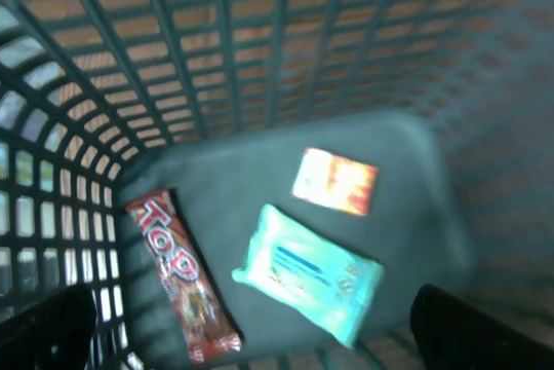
Query: If a tool must reach the pale green packet located at column 302, row 268 from the side not facing the red snack wrapper, is that right or left, from the camera's view?
[A] right
[B] left
Result: A
Query: If the pale green packet located at column 302, row 268 tows the red snack wrapper behind it, which way is the pair heading in the image, right or left?
[A] right
[B] left
Result: A
